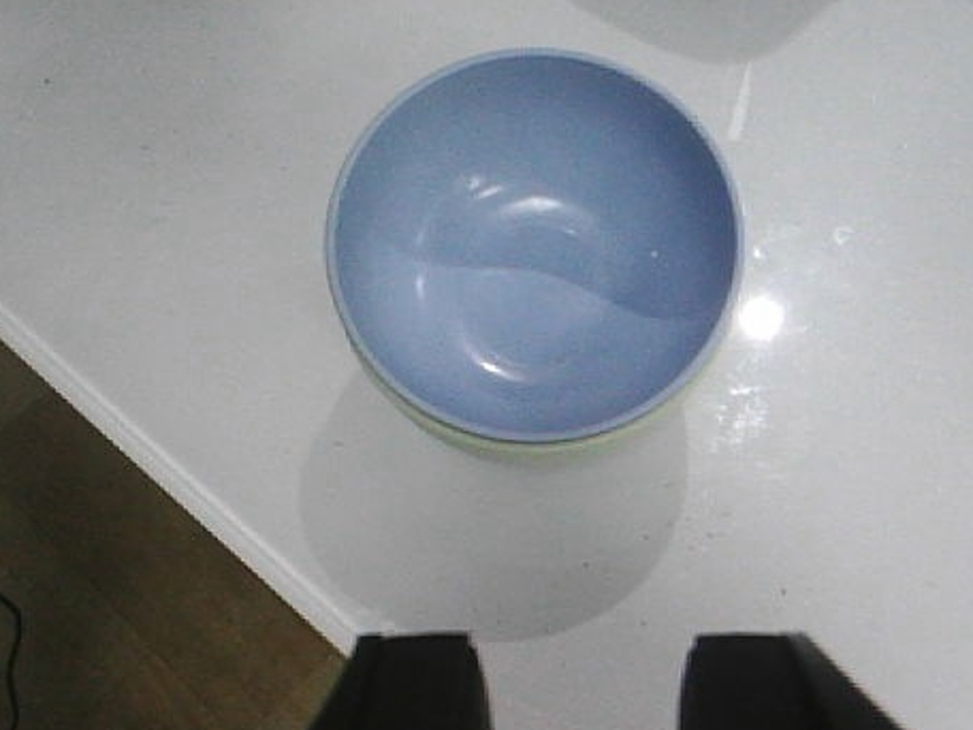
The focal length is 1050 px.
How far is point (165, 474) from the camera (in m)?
0.392
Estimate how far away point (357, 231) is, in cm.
35.4
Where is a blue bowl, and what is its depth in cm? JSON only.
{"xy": [534, 240], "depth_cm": 40.1}
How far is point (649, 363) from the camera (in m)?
0.371
